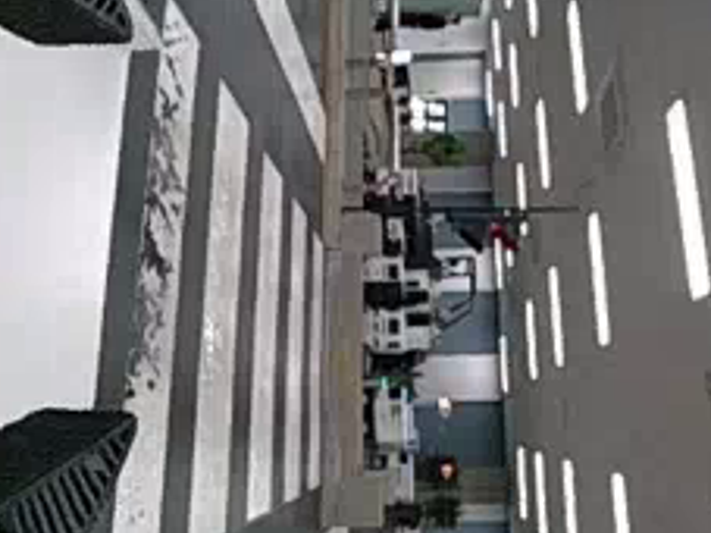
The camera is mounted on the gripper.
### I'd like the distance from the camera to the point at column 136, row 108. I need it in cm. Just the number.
248.5

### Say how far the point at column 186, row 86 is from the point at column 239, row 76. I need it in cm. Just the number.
87.3

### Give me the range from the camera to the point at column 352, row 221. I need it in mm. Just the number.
7046

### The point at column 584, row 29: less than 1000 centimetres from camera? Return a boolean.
True

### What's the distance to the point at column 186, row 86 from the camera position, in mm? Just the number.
2993

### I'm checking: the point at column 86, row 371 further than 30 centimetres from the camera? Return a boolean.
True

